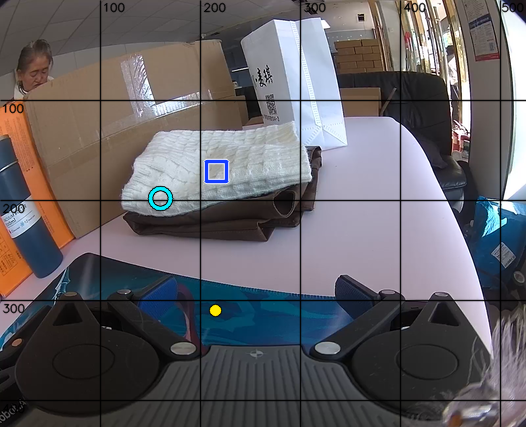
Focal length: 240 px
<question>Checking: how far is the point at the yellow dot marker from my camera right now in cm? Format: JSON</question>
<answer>{"result_cm": 17.4}</answer>
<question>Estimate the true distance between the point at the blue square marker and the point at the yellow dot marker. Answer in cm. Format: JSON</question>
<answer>{"result_cm": 15.8}</answer>
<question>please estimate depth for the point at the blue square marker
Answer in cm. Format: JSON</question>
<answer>{"result_cm": 27.3}</answer>
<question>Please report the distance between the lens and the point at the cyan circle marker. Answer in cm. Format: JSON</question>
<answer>{"result_cm": 26.8}</answer>
